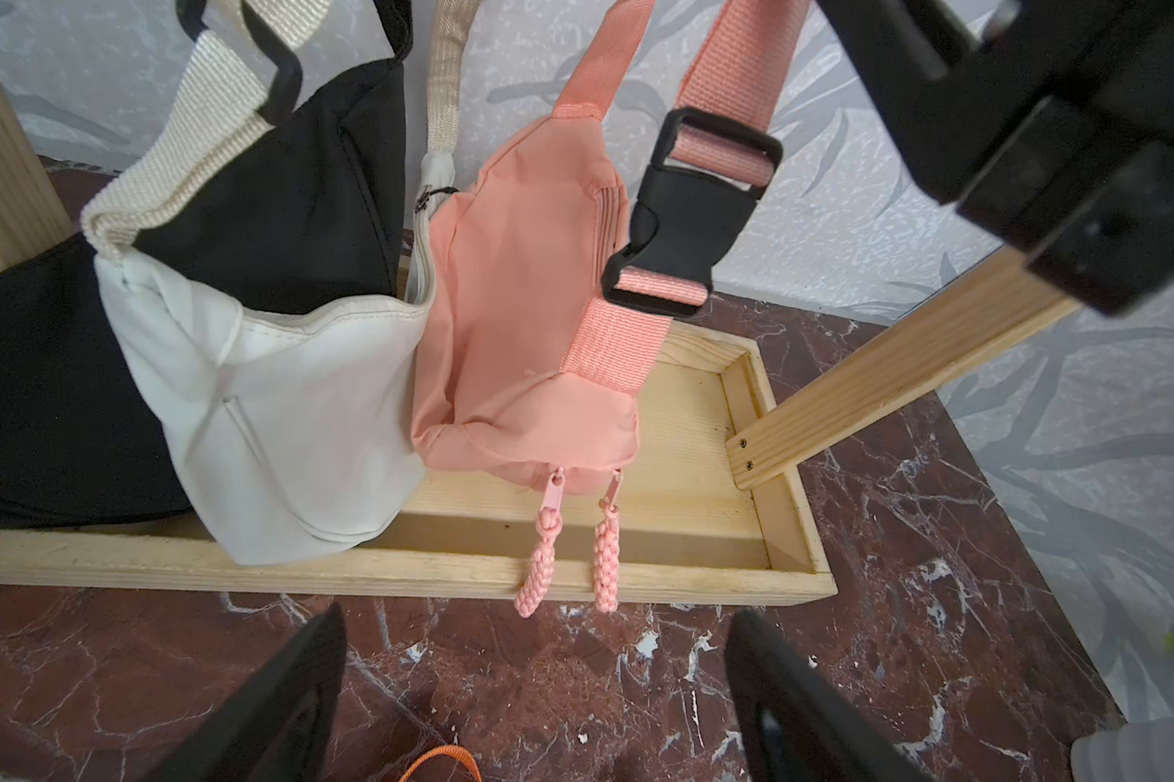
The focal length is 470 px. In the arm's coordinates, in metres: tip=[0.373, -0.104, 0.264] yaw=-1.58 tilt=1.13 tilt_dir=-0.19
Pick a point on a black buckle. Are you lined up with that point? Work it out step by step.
Black buckle: at (680, 234)
Where the gripper would land if lowered vertically: (391, 703)
Offset right in the picture ≈ 0.046 m
Offset up in the picture ≈ 0.114 m
Picture right, in the arm's axes = (cos(yaw), sin(yaw)) = (cos(-1.58), sin(-1.58)) = (-0.009, -1.000)
Picture up, in the arm's axes = (-sin(yaw), cos(yaw)) = (1.000, -0.009)
Move = offset right × picture right + offset up × picture up = 0.046 × (-0.009, -1.000) + 0.114 × (1.000, -0.009) = (0.114, -0.047) m
Target = tip + move = (0.373, -0.104) + (0.114, -0.047) = (0.487, -0.151) m
Length of the move = √(0.114² + (-0.047)²) = 0.123 m
Lined up (within 0.02 m)? 0.123 ≥ 0.02, so no
